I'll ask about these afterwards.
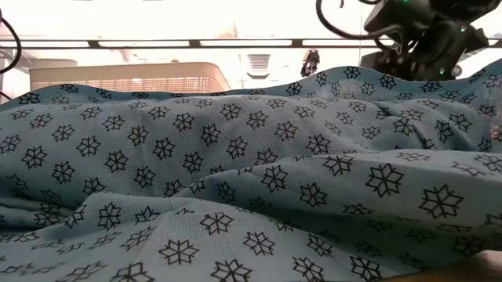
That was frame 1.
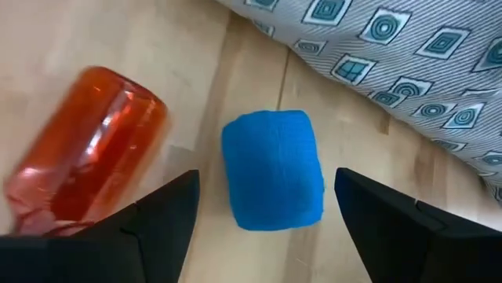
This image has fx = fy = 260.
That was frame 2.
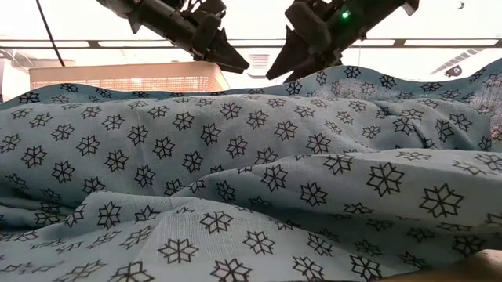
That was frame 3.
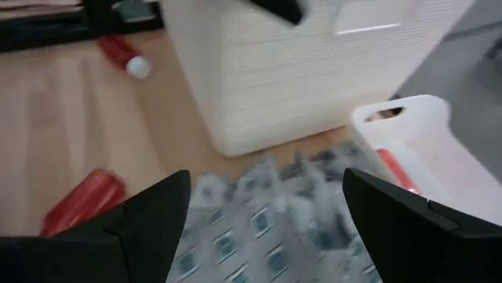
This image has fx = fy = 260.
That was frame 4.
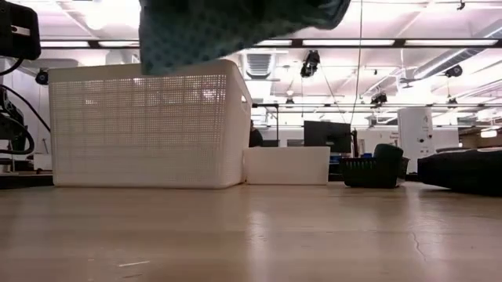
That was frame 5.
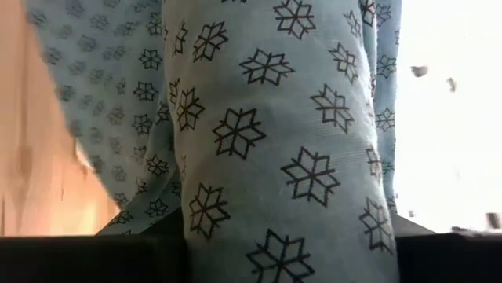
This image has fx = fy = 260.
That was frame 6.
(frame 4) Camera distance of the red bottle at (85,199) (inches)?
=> Around 9.6 inches.
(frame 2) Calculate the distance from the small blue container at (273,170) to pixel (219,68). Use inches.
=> Around 3.2 inches.
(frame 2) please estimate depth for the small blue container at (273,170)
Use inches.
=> Around 4.5 inches.
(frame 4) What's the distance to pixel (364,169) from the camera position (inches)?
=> Around 9.8 inches.
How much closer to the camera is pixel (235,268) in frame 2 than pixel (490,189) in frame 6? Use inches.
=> 52.2 inches.
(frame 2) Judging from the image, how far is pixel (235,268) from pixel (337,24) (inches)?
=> Around 5.6 inches.
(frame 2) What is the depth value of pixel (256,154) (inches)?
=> Around 4.6 inches.
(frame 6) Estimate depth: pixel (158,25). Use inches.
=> Around 4.8 inches.
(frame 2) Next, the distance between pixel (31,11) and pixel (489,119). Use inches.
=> Around 10.6 inches.
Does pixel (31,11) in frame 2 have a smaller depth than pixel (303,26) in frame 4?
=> Yes.
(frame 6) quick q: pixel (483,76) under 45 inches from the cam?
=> No.
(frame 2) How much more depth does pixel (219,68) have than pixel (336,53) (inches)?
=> Around 1.0 inches.
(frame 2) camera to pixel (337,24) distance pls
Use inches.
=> Around 4.9 inches.
